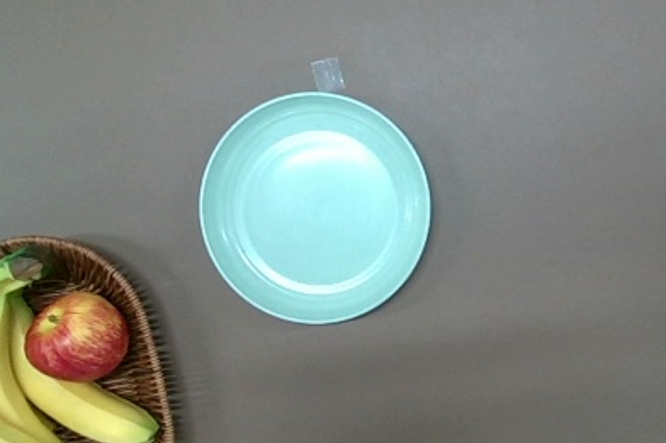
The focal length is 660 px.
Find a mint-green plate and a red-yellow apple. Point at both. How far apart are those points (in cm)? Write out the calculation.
Mint-green plate: at (315, 196), depth ≈ 58.0 cm
Red-yellow apple: at (77, 340), depth ≈ 52.7 cm
Difference across the image ≈ 22.0 cm
Depth difference = 58.0 - 52.7 = 5.3 cm
Total distance = sqrt(difference across the image^2 + depth difference^2) = sqrt(22.0^2 + 5.3^2) = 22.6 cm
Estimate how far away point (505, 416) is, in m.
0.591
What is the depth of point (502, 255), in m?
0.583
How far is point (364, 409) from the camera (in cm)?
59.7
